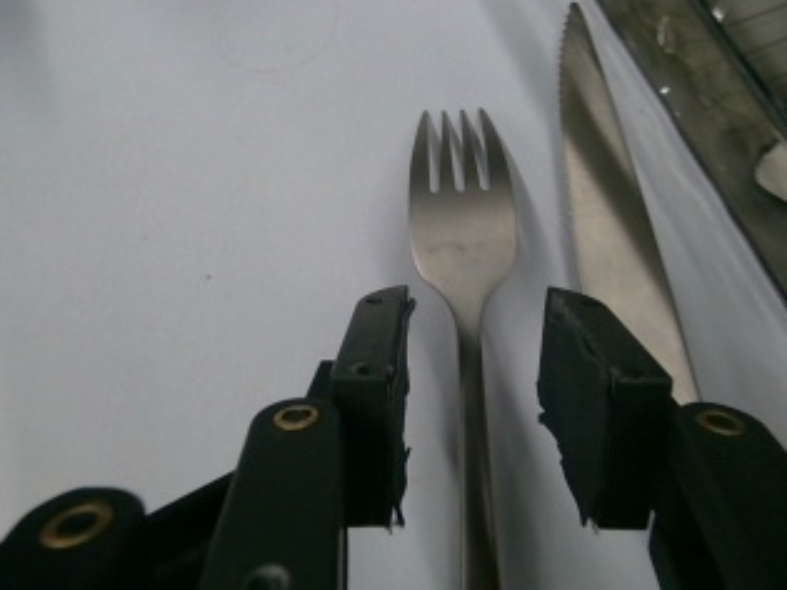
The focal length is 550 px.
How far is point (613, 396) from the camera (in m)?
0.069
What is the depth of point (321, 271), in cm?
13.8
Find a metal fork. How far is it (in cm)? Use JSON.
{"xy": [463, 221], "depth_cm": 11.5}
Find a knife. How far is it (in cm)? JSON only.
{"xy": [615, 246], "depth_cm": 13.5}
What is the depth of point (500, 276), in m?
0.114
